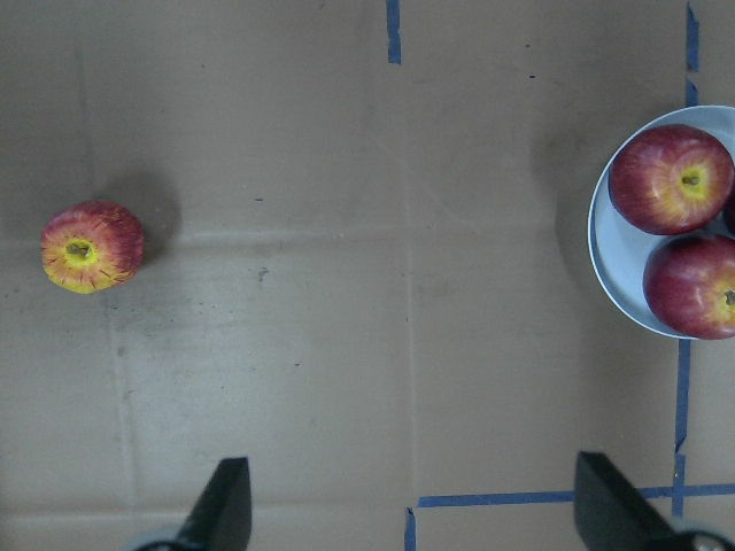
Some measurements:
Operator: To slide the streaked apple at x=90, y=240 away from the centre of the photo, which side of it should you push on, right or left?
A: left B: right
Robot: B: right
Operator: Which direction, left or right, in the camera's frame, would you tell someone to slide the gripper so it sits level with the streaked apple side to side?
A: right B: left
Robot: B: left
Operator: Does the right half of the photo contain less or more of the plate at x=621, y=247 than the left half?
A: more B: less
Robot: A: more
